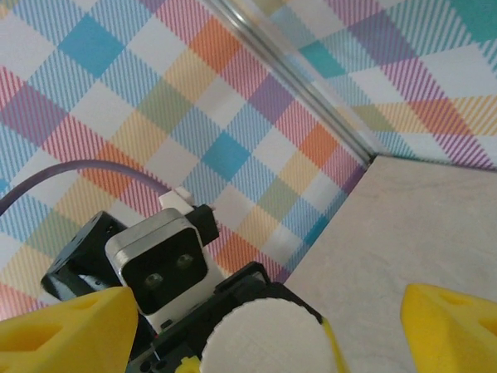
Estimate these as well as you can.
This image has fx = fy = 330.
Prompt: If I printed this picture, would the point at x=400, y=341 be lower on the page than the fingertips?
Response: yes

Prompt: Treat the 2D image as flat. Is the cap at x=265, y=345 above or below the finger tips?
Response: below

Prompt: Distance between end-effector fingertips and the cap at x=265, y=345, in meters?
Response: 0.018 m

